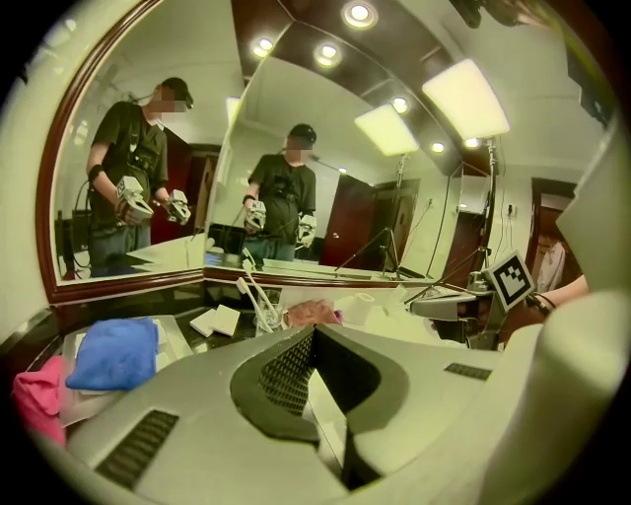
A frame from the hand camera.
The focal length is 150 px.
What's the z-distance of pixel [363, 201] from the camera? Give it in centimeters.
Approx. 210.8 cm.
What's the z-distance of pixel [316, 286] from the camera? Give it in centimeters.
Approx. 50.4 cm.
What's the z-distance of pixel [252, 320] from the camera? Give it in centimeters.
Approx. 39.8 cm.
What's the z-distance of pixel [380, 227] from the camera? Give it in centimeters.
Approx. 207.7 cm.
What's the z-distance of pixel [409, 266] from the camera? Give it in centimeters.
Approx. 147.6 cm.
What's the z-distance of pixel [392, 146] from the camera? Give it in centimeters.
Approx. 87.4 cm.
